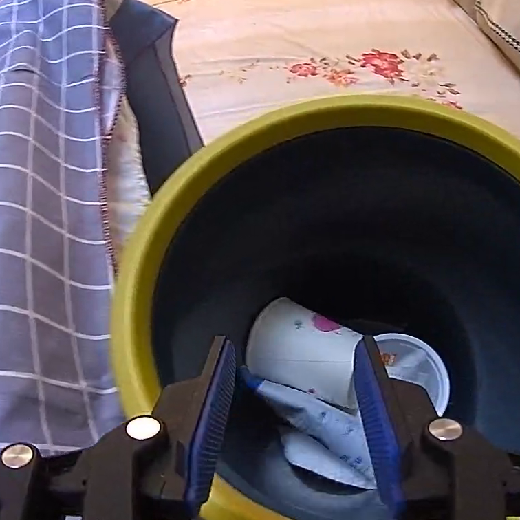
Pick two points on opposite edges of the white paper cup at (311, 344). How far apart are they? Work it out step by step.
True size ≈ 5.5 cm
Edges: (296, 387), (322, 316)
Apparent size = √((322 - 296)² + (387 - 316)²) = 76 px
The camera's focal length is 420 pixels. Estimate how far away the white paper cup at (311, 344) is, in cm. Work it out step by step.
Distance = focal length · true size / apparent size = 420 · 5.5 / 76 = 30.4 cm
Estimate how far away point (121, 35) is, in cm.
35.5
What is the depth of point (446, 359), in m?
0.32
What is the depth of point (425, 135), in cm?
22.5
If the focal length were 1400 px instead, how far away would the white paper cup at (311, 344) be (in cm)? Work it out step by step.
Distance = focal length · true size / apparent size = 1400 · 5.5 / 76 = 101.3 cm
